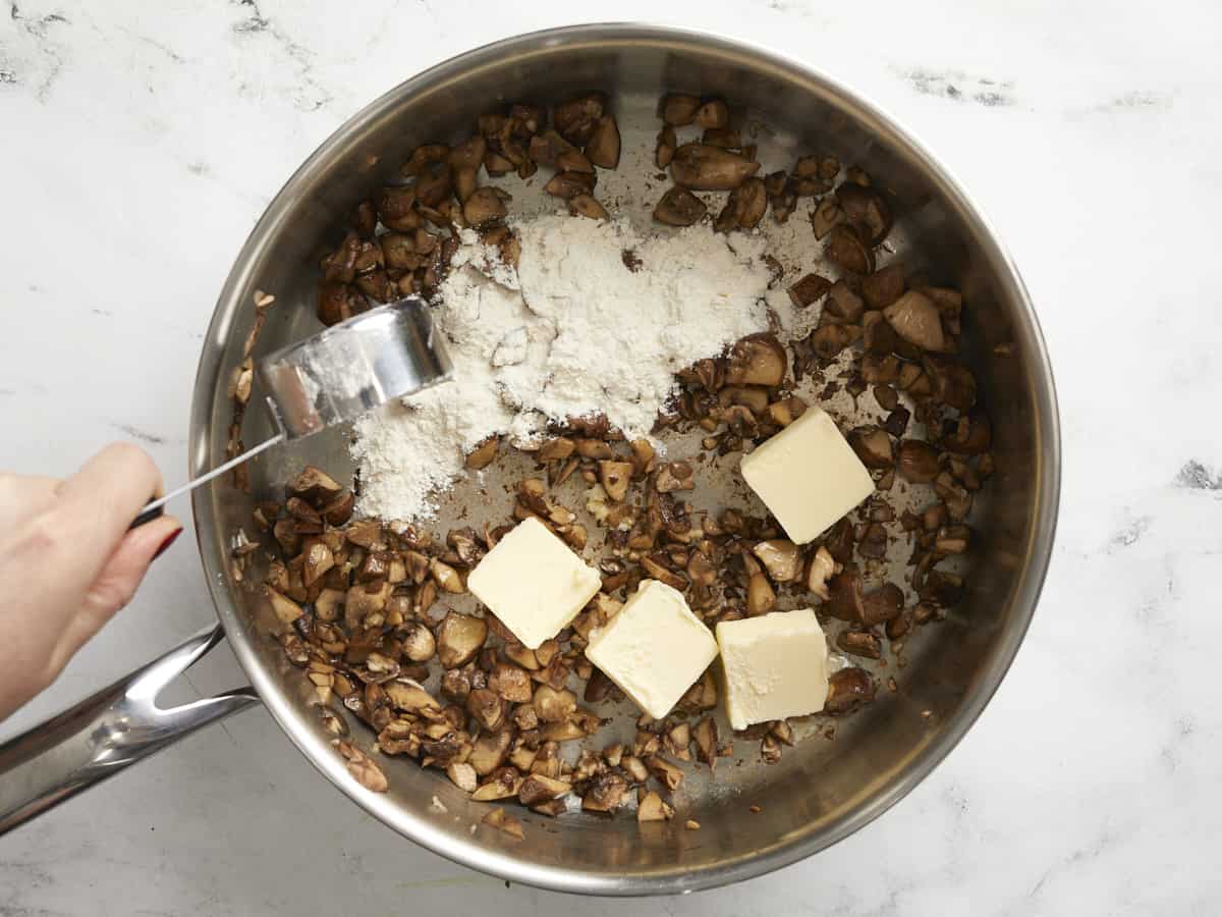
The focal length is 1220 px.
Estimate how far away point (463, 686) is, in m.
0.401
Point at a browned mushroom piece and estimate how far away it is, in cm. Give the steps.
Location: (710, 167)
Edges: (671, 164), (756, 171)
Span in the image = √((756 − 671)² + (171 − 164)²) = 85 px
Real span ≈ 2.8 cm
Depth = focal length × real span ÷ span in the image = 1220 × 2.8 ÷ 85 = 40.2 cm
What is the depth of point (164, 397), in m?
0.397
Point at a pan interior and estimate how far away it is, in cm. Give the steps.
Location: (737, 785)
Edges: (438, 69), (853, 827)
Span in the image = √((853 − 438)² + (827 − 69)²) = 864 px
Real span ≈ 27.2 cm
Depth = focal length × real span ÷ span in the image = 1220 × 27.2 ÷ 864 = 38.4 cm
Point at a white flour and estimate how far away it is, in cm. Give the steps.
Location: (562, 344)
Edges: (353, 454), (764, 238)
Span in the image = √((764 − 353)² + (454 − 238)²) = 464 px
Real span ≈ 15.2 cm
Depth = focal length × real span ÷ span in the image = 1220 × 15.2 ÷ 464 = 40.0 cm
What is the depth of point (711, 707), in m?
0.411
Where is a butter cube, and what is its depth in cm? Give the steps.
Location: (654, 648)
Edges: (647, 711), (660, 582)
Span in the image = √((660 − 647)² + (711 − 582)²) = 130 px
Real span ≈ 4.2 cm
Depth = focal length × real span ÷ span in the image = 1220 × 4.2 ÷ 130 = 39.4 cm
